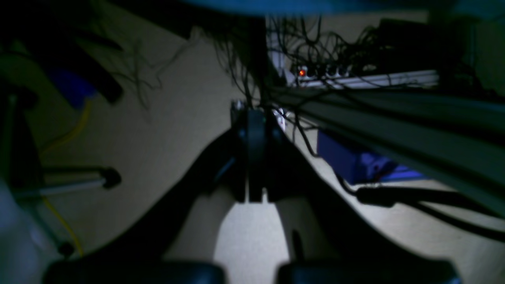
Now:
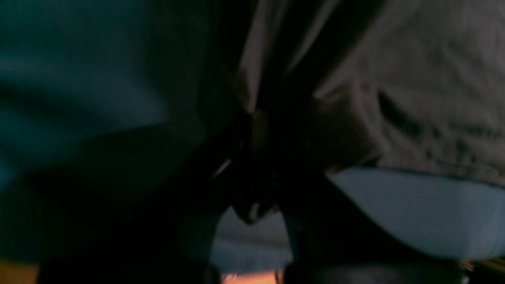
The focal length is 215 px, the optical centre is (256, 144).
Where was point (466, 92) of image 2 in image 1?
out of view
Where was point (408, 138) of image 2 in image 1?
out of view
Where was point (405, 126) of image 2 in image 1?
out of view
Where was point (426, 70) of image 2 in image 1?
out of view
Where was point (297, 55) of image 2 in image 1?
out of view
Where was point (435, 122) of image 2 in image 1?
out of view
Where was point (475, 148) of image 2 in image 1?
out of view
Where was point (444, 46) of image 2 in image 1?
out of view
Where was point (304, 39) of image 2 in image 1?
out of view
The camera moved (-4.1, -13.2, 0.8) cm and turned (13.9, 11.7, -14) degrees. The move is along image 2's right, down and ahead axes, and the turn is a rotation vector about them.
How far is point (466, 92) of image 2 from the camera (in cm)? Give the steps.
Same point in image 1: out of view, so can't triangulate
Depth ~ 14.3 cm
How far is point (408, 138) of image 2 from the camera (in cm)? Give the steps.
Same point in image 1: out of view, so can't triangulate
Depth ~ 14.2 cm
